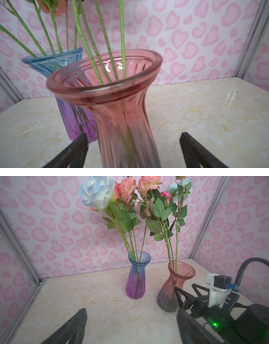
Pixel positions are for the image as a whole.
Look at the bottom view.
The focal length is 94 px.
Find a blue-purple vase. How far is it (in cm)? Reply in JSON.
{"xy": [136, 280], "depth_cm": 44.0}
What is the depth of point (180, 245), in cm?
80.7
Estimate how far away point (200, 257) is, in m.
0.833
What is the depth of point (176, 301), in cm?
41.5
